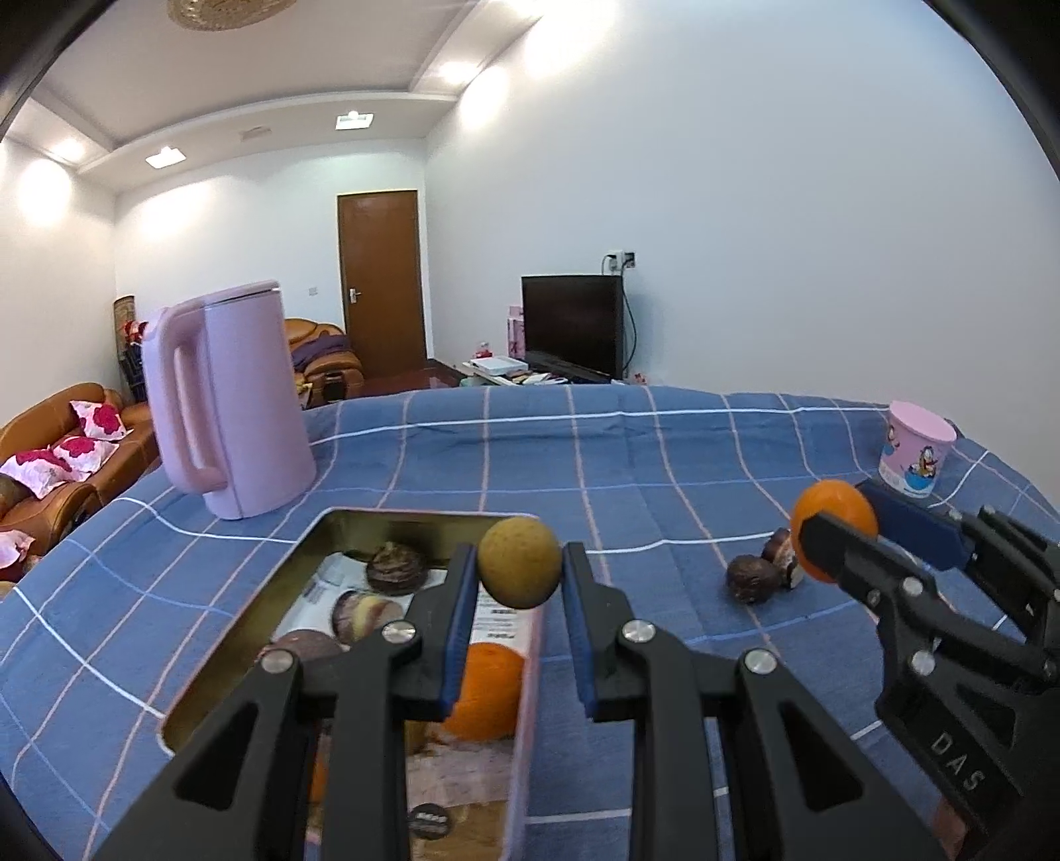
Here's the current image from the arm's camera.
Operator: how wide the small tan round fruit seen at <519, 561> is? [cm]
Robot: 2.4cm
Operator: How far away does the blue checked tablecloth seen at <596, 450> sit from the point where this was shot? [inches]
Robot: 15.6in
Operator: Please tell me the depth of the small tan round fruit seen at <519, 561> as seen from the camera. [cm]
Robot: 10.7cm
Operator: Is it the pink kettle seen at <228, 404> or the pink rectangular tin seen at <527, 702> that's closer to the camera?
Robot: The pink rectangular tin
